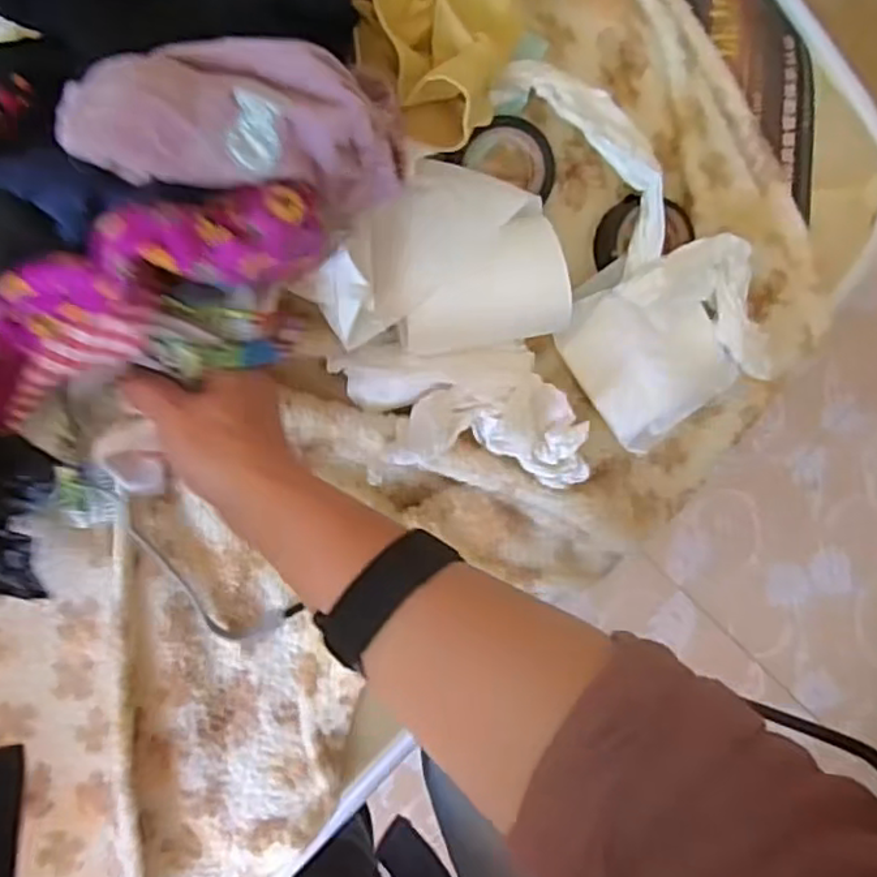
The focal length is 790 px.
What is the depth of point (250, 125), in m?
0.37
